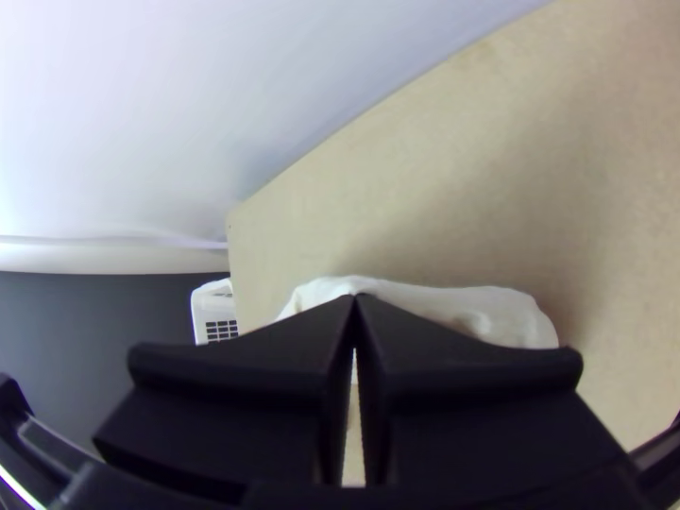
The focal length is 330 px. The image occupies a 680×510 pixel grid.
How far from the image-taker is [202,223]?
2.761 ft

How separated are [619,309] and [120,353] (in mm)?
1634

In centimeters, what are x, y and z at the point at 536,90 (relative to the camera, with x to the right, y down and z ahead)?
(15.8, -12.9, 20.0)

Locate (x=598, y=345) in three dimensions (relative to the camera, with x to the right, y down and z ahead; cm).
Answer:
(18.8, 7.4, 17.7)

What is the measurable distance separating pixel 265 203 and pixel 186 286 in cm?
118.9

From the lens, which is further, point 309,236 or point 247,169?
point 247,169

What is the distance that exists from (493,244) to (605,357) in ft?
0.445

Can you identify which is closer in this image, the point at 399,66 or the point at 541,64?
the point at 541,64

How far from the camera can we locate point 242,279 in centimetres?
62.8

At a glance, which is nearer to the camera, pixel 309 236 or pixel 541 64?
pixel 541 64

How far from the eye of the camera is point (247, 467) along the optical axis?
31 millimetres

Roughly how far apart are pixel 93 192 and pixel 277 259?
1.395 ft

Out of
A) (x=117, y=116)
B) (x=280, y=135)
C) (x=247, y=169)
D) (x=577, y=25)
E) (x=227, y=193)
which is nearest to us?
(x=577, y=25)

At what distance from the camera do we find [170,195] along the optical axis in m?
0.620

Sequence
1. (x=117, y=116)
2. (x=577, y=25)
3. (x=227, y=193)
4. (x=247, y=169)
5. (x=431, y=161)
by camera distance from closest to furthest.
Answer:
(x=577, y=25), (x=431, y=161), (x=117, y=116), (x=247, y=169), (x=227, y=193)

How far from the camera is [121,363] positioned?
1179mm

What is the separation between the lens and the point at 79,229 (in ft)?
2.235

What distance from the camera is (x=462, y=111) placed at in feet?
0.844

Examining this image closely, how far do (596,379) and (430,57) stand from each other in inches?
14.85

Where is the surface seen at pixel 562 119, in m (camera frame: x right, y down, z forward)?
(0.170, -0.099, 0.189)

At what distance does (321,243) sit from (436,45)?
286 millimetres

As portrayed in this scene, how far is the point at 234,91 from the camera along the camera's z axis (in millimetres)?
348

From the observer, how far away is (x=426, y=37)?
0.949 ft
